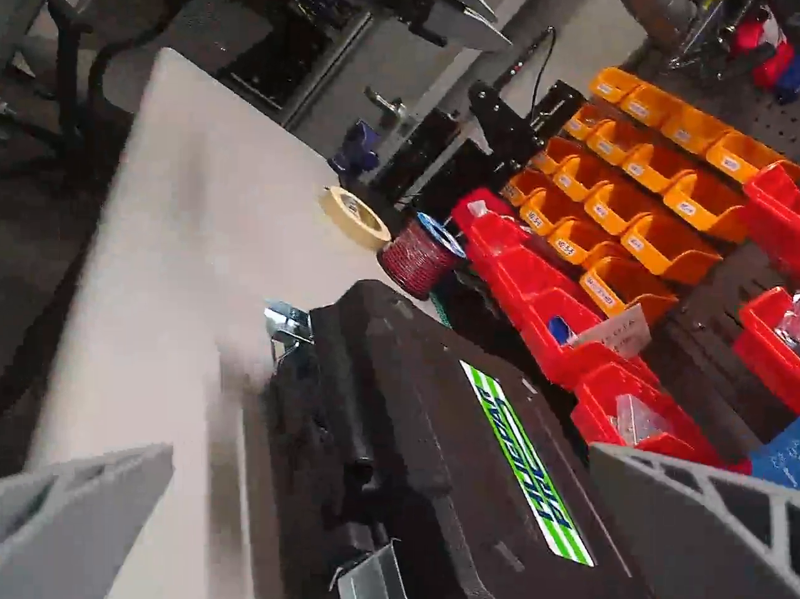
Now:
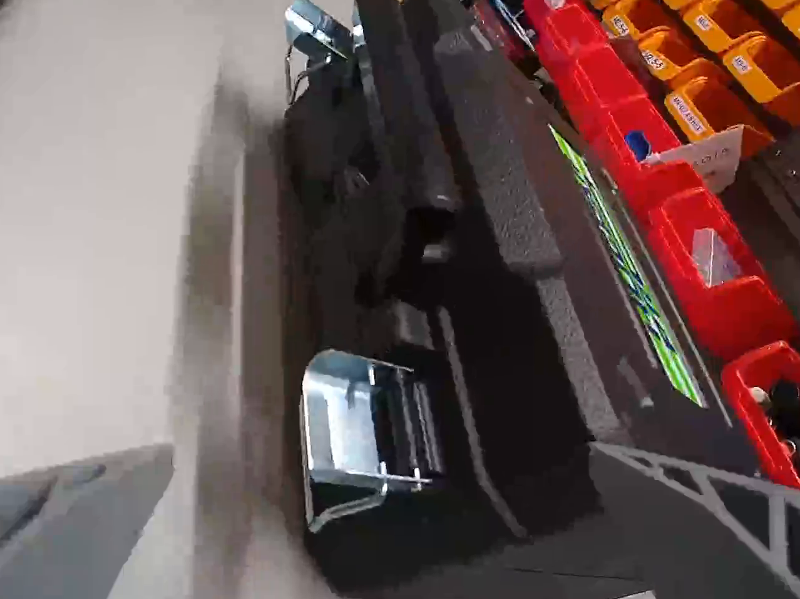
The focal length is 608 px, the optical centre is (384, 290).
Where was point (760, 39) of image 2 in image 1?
[649, 218]
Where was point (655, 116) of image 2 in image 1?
[570, 301]
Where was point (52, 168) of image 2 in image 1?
hidden
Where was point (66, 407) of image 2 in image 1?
out of view
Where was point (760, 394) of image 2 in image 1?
hidden
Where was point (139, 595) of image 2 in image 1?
out of view
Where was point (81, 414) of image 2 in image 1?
out of view
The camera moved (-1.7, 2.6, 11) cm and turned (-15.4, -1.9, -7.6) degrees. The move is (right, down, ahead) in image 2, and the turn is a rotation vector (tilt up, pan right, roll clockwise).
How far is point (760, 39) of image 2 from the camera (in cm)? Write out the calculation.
Same point in image 1: (649, 218)
Lens distortion: too large to triangulate
Depth by eye ~ 62.1 cm
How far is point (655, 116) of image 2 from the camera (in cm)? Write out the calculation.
Same point in image 1: (570, 301)
Lens distortion: too large to triangulate
Depth by eye ~ 59.2 cm
